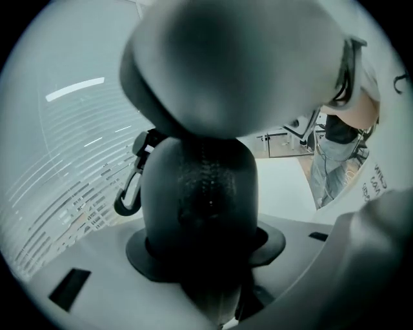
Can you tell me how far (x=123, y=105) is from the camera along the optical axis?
1.101ft
